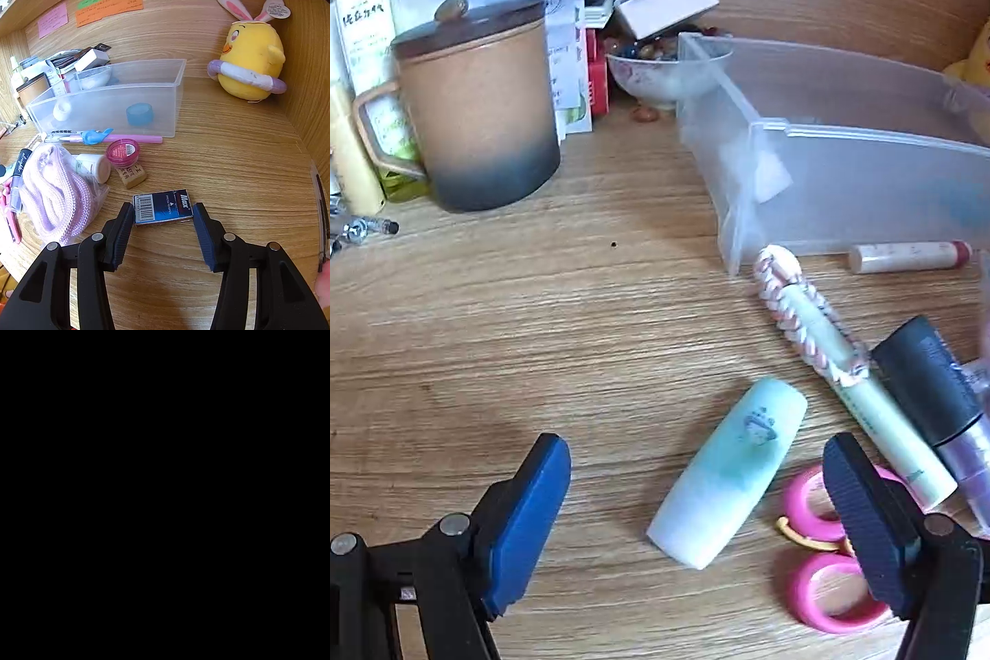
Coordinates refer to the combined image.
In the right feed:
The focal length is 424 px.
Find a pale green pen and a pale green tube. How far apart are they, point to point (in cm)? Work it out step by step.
Pale green pen: at (876, 409), depth ≈ 14.1 cm
Pale green tube: at (732, 472), depth ≈ 12.5 cm
Difference across the image ≈ 5.6 cm
Depth difference = 14.1 - 12.5 = 1.6 cm
Straight-line distance = sqrt(difference across the image^2 + depth difference^2) = sqrt(5.6^2 + 1.6^2) = 5.8 cm
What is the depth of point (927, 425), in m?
0.13
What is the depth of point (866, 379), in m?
0.15
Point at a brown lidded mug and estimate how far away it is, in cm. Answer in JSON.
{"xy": [479, 107], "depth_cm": 17.2}
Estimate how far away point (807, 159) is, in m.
0.15
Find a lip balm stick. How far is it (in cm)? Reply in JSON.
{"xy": [907, 256], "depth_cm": 20.0}
